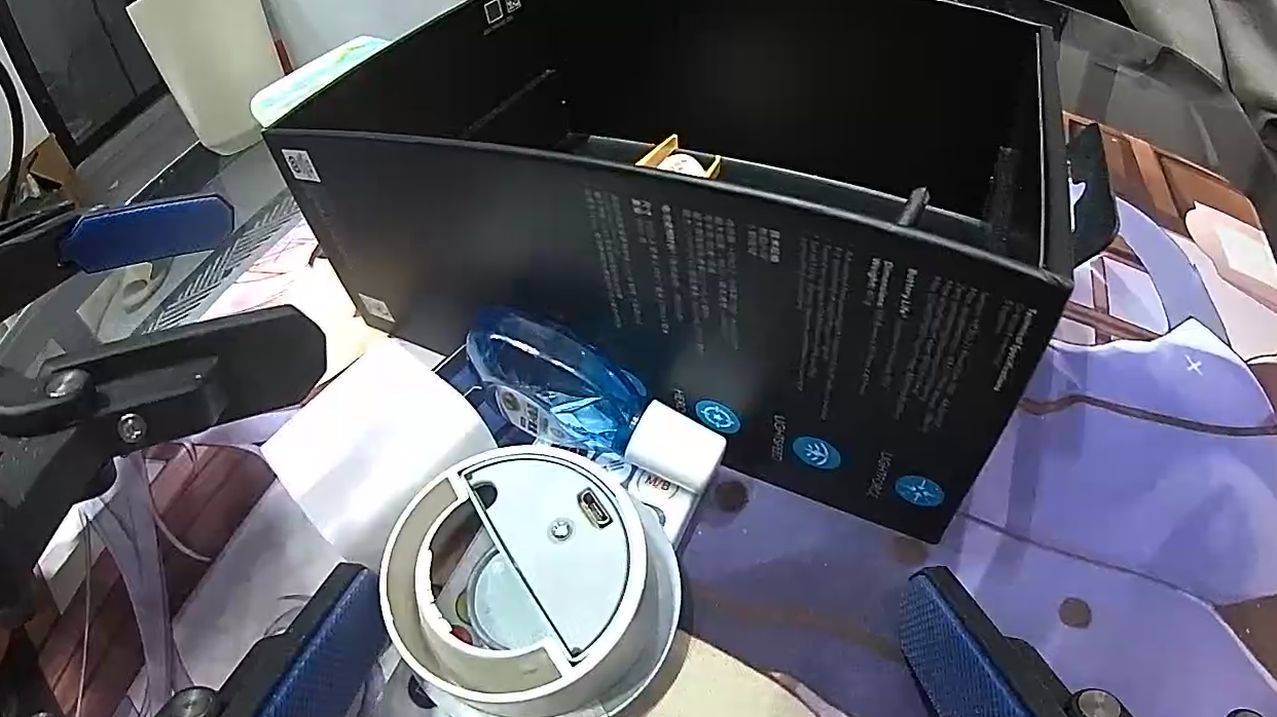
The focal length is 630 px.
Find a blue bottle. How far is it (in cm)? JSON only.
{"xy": [558, 388], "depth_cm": 12.7}
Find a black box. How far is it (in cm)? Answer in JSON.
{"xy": [867, 342], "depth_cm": 9.1}
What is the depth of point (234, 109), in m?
0.304
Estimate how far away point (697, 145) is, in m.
0.214
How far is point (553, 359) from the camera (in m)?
0.125
